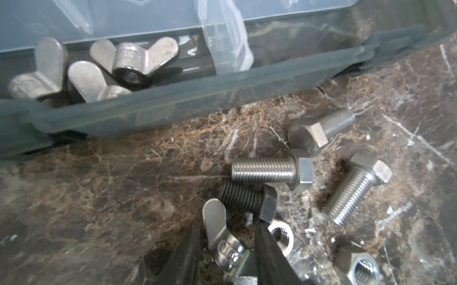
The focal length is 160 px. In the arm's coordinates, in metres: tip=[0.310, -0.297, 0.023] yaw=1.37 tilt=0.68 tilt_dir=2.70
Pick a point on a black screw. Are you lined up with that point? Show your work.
Black screw: pixel (244, 200)
Going straight down, the gripper lands at: (226, 232)
Gap right in the picture ≈ 0.011 m
Gap up in the picture ≈ 0.017 m
Picture right, in the arm's axes = (cos(yaw), sin(yaw)) = (cos(1.37), sin(1.37)) = (0.199, 0.980)
Picture up, in the arm's axes = (-sin(yaw), cos(yaw)) = (-0.980, 0.199)
Move = gap right × picture right + gap up × picture up = 0.011 × (0.199, 0.980) + 0.017 × (-0.980, 0.199) = (-0.014, 0.014) m
New position = tip + move = (0.310, -0.297) + (-0.014, 0.014) = (0.296, -0.283) m
Distance to move = √((-0.014)² + 0.014²) = 0.01980 m
Lined up (within 0.02 m)? 0.01980 < 0.02, so yes
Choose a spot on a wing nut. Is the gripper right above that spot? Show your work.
Wing nut: pixel (223, 244)
Going straight down, the gripper lands at: (226, 232)
Gap right in the picture ≈ -0.002 m
Gap up in the picture ≈ -0.005 m
Picture right, in the arm's axes = (cos(yaw), sin(yaw)) = (cos(1.37), sin(1.37)) = (0.199, 0.980)
Picture up, in the arm's axes = (-sin(yaw), cos(yaw)) = (-0.980, 0.199)
Move = gap right × picture right + gap up × picture up = -0.002 × (0.199, 0.980) + (-0.005) × (-0.980, 0.199) = (0.005, -0.003) m
New position = tip + move = (0.310, -0.297) + (0.005, -0.003) = (0.315, -0.300) m
Distance to move = √(0.005² + (-0.003)²) = 0.006 m
Lined up (within 0.02 m)? 0.006 < 0.02, so yes
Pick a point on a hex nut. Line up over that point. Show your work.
Hex nut: pixel (281, 236)
Going straight down, the gripper lands at: (226, 232)
Gap right in the picture ≈ 0.039 m
Gap up in the picture ≈ -0.007 m
Picture right, in the arm's axes = (cos(yaw), sin(yaw)) = (cos(1.37), sin(1.37)) = (0.199, 0.980)
Picture up, in the arm's axes = (-sin(yaw), cos(yaw)) = (-0.980, 0.199)
Move = gap right × picture right + gap up × picture up = 0.039 × (0.199, 0.980) + (-0.007) × (-0.980, 0.199) = (0.015, 0.037) m
New position = tip + move = (0.310, -0.297) + (0.015, 0.037) = (0.325, -0.260) m
Distance to move = √(0.015² + 0.037²) = 0.040 m
Lined up already (within 0.02 m)? 0.040 ≥ 0.02, so no
